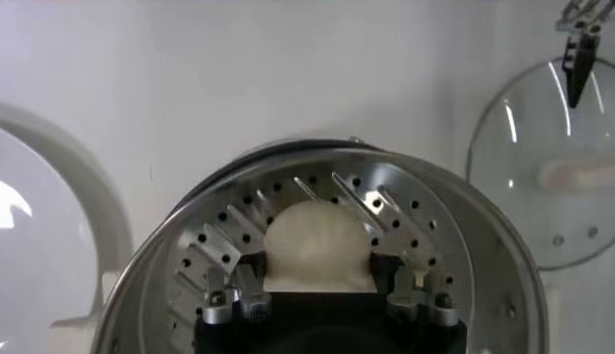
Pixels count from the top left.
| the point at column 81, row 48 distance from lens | 35 centimetres. |
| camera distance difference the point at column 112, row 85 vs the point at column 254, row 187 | 11 centimetres. |
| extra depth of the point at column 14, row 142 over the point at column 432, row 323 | 19 centimetres. |
